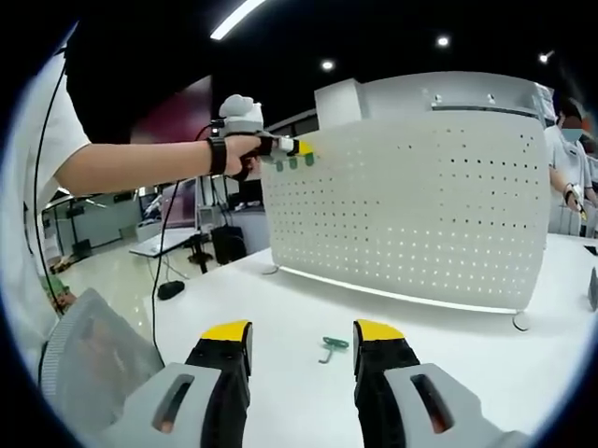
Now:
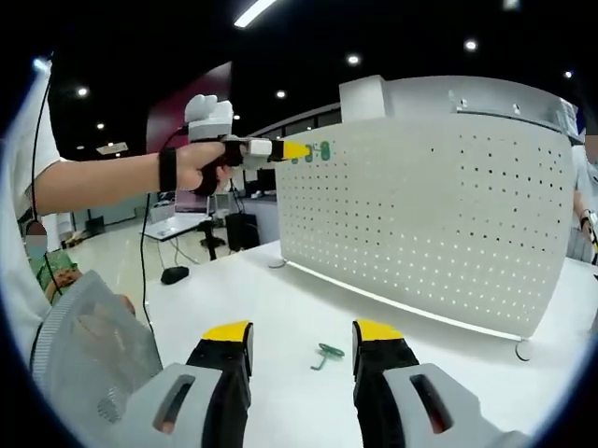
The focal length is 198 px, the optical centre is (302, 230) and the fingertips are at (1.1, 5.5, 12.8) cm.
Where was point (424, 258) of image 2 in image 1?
[412, 247]
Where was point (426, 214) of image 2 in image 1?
[410, 206]
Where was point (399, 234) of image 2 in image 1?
[386, 228]
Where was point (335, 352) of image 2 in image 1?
[340, 343]
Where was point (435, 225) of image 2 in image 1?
[420, 216]
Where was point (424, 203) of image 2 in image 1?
[407, 196]
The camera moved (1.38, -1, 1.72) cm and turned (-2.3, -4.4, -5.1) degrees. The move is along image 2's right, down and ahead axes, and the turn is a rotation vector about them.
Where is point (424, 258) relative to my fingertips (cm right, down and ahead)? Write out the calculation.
In image 1: (412, 247)
Lens distortion: too large to triangulate
Depth ≈ 30.1 cm
Right of the camera ≈ 21.8 cm
Down from the camera ≈ 4.9 cm
From the fingertips = (right, down, depth) - fingertips = (21.8, 4.9, 30.1) - (1.1, 5.5, 12.8) = (20.7, -0.6, 17.3) cm
Would the fingertips close on that exact spot? no
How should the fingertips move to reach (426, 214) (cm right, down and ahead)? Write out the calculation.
In image 1: (410, 206)
Lens distortion: too large to triangulate
Depth ≈ 28.5 cm
Right of the camera ≈ 21.0 cm
Down from the camera ≈ -2.8 cm
From the fingertips = (right, down, depth) - fingertips = (21.0, -2.8, 28.5) - (1.1, 5.5, 12.8) = (19.9, -8.3, 15.7) cm
Would the fingertips close on that exact spot? no
